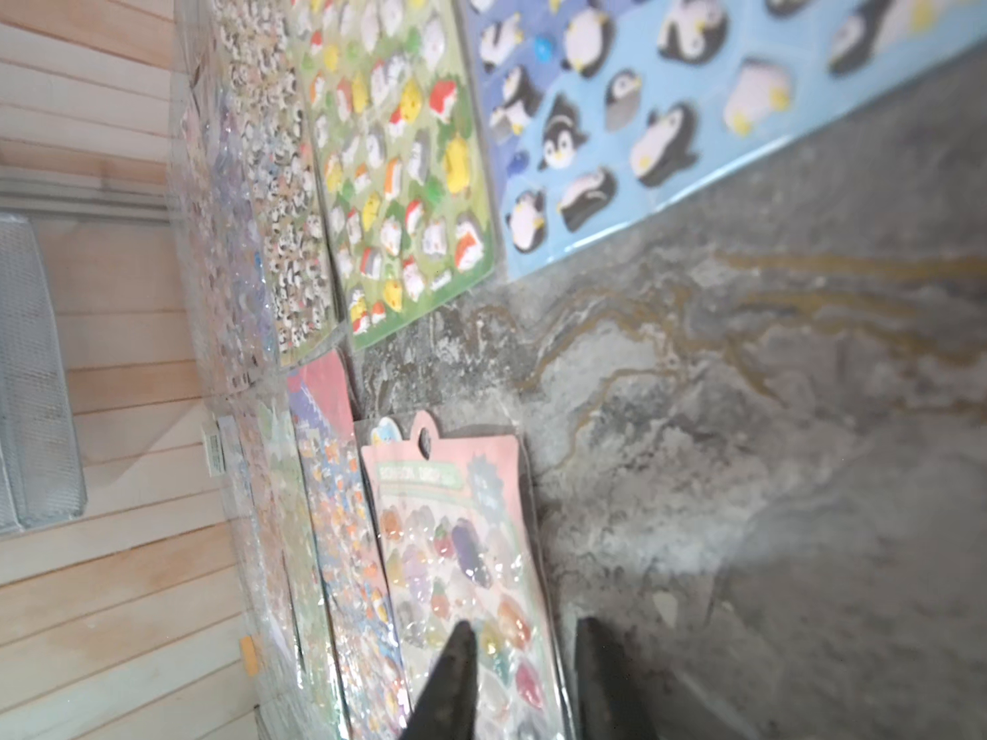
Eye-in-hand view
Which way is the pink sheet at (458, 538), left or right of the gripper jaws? Left.
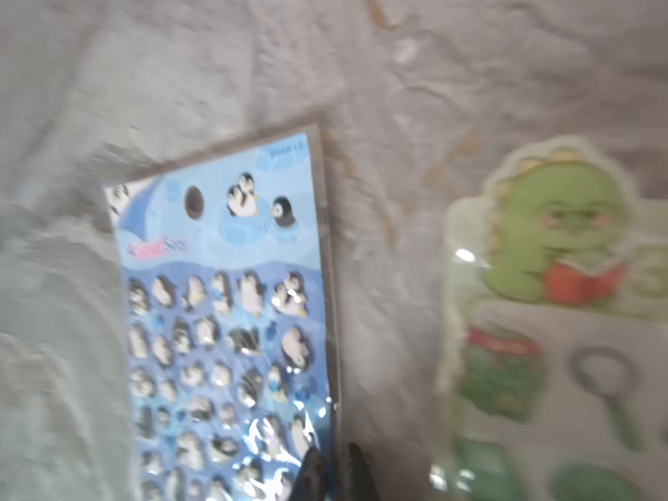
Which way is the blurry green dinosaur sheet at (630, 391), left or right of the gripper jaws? Right.
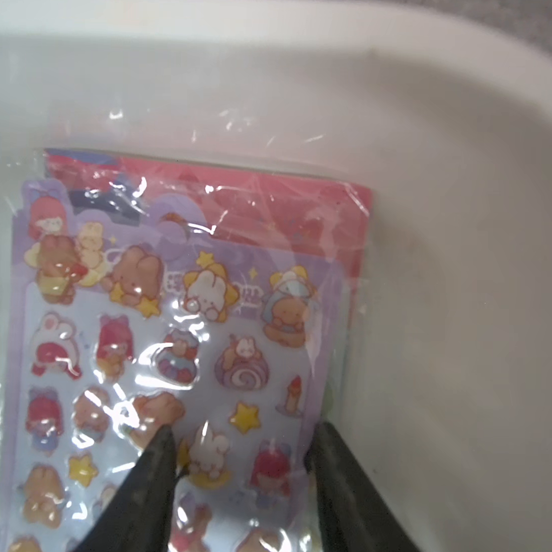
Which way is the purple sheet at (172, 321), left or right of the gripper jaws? Left.
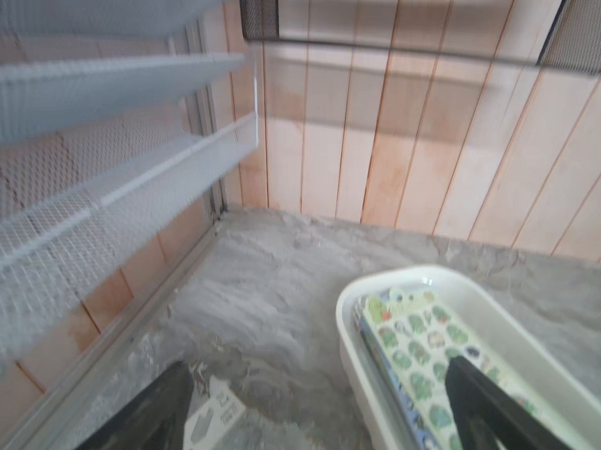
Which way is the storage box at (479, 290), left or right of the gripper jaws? Right.
